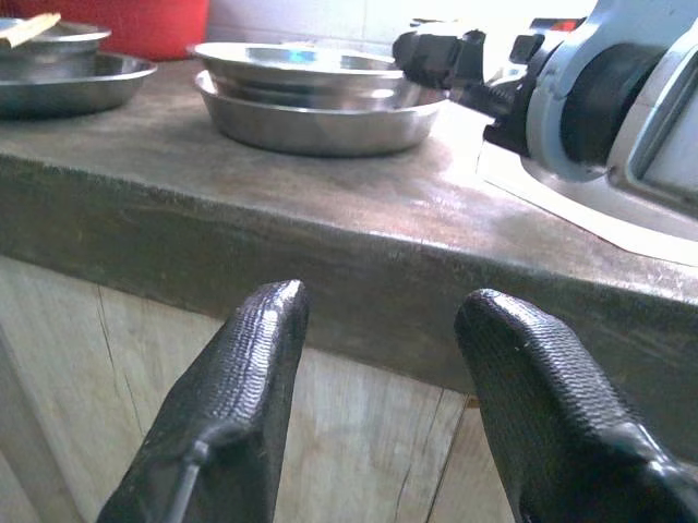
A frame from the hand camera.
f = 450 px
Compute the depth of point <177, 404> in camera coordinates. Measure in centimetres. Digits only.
6.1

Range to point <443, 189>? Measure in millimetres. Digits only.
243

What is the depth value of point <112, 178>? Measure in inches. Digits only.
8.8

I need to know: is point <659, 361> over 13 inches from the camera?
nope

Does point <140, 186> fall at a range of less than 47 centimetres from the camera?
yep

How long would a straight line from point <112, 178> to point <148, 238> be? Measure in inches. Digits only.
1.4

